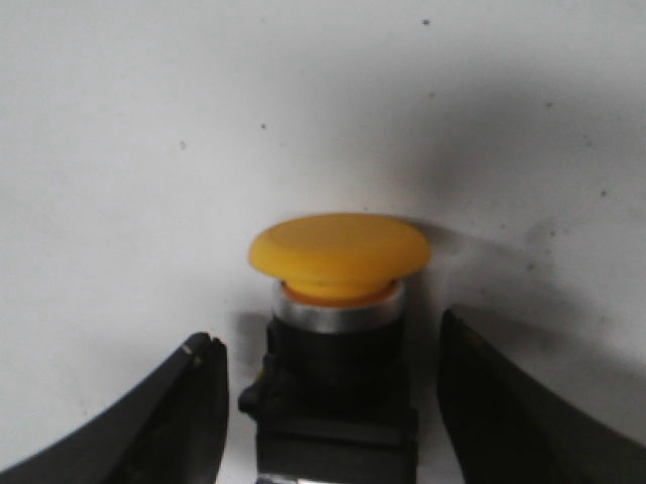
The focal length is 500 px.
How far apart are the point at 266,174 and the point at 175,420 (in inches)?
2.38

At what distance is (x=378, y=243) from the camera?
0.328 feet

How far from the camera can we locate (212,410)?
0.350ft

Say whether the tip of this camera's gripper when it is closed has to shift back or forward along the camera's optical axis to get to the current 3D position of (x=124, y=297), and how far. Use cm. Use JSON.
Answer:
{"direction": "forward", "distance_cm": 2.2}

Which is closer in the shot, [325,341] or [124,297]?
[325,341]

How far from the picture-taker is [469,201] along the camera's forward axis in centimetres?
11.5

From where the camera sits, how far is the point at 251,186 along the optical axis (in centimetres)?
12.4

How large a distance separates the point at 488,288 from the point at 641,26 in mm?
63

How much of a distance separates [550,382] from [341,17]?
98mm

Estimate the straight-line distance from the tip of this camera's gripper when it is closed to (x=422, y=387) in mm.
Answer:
26

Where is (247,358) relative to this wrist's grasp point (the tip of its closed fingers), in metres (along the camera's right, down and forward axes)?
(-0.022, 0.003, 0.019)

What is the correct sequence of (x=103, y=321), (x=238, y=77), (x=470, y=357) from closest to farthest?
(x=470, y=357) < (x=238, y=77) < (x=103, y=321)

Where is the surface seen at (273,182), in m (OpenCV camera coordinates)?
(-0.012, -0.012, 0.123)

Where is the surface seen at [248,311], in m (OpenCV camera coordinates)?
(-0.019, 0.021, 0.132)

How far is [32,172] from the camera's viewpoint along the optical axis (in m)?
0.14

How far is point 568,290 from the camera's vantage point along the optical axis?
115mm

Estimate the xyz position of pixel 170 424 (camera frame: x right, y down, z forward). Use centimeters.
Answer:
(-2.5, 3.2, 8.4)

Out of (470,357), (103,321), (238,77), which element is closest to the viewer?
(470,357)

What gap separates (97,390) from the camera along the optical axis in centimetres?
14.7

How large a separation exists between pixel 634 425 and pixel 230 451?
0.341 ft

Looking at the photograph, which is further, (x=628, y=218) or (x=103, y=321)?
(x=103, y=321)

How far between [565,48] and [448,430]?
0.09m

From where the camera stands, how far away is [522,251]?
0.12 metres

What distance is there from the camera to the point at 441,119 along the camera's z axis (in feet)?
0.37

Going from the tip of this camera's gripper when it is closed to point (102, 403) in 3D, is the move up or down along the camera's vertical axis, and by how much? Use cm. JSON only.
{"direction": "down", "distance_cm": 1.9}
